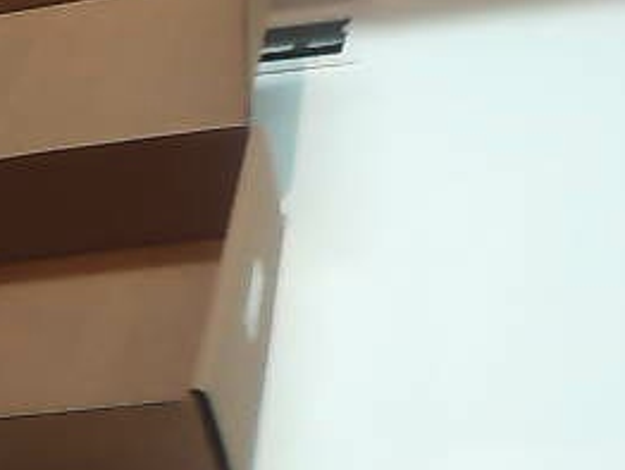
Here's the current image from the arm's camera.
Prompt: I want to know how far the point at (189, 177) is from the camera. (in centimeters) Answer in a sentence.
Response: The point at (189, 177) has a depth from the camera of 52 cm.

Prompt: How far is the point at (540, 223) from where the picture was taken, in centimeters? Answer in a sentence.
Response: The camera is separated from the point at (540, 223) by 51 cm.

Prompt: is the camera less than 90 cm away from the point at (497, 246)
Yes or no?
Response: yes

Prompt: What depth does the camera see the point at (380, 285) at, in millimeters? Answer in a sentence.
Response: In camera coordinates, the point at (380, 285) has a depth of 489 mm.

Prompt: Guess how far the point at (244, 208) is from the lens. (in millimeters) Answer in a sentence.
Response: The point at (244, 208) has a depth from the camera of 450 mm.

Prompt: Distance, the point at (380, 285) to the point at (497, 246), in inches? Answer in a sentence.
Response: As the crow flies, the point at (380, 285) to the point at (497, 246) is 2 in.

